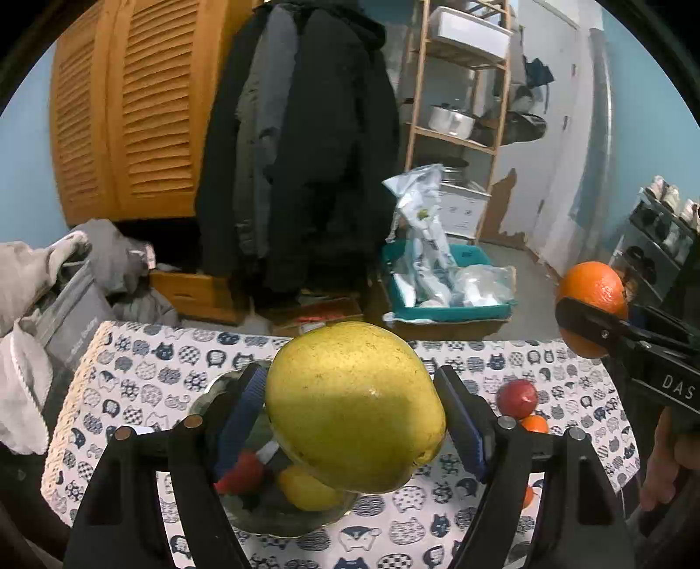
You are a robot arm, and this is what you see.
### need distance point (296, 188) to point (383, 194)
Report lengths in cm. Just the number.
21.0

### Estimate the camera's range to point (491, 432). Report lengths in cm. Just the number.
6.7

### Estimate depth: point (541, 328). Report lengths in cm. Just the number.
111.0

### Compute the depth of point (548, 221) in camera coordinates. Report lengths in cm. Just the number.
150.0

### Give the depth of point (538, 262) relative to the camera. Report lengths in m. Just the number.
1.625

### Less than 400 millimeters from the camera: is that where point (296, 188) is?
no

